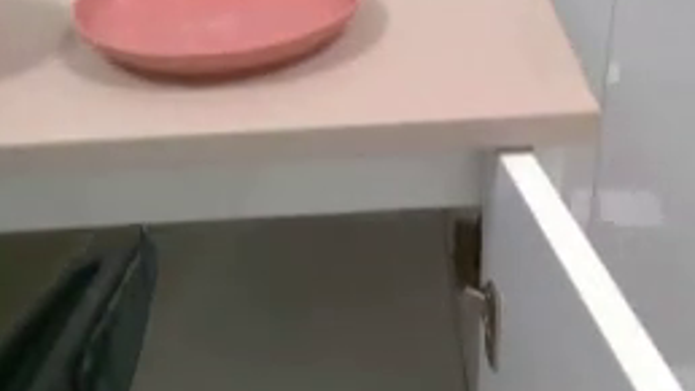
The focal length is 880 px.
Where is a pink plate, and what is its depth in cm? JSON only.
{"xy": [216, 9], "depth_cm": 53.9}
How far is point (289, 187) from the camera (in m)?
0.45
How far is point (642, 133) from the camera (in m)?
1.12
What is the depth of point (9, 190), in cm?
43.3
